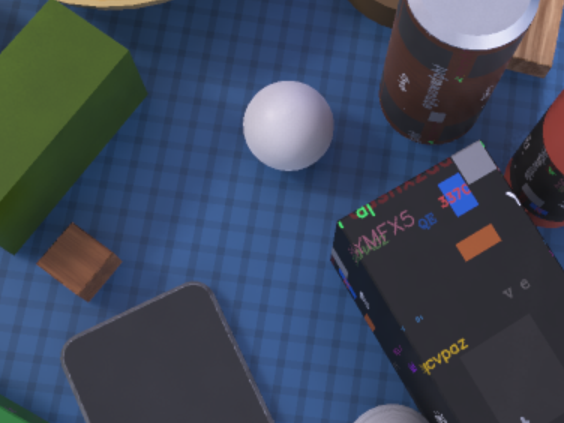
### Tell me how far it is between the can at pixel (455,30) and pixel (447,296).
About 4 inches

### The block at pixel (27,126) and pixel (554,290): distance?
About 9 inches

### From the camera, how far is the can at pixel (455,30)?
About 14 inches

